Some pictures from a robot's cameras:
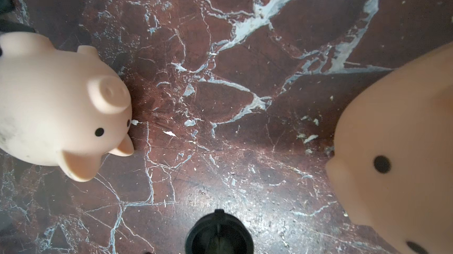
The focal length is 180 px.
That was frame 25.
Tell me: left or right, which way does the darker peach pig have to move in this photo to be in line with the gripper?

left

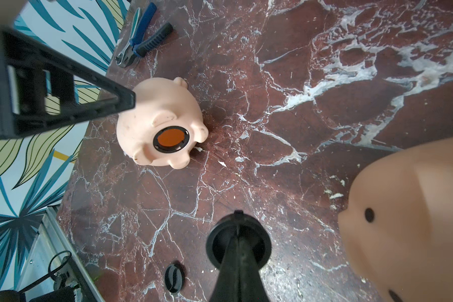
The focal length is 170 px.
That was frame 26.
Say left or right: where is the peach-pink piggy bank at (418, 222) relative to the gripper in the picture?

right

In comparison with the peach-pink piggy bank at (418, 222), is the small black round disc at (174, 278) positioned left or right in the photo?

left

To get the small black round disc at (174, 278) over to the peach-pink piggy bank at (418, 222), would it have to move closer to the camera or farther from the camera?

closer

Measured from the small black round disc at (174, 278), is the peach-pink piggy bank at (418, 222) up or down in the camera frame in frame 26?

up

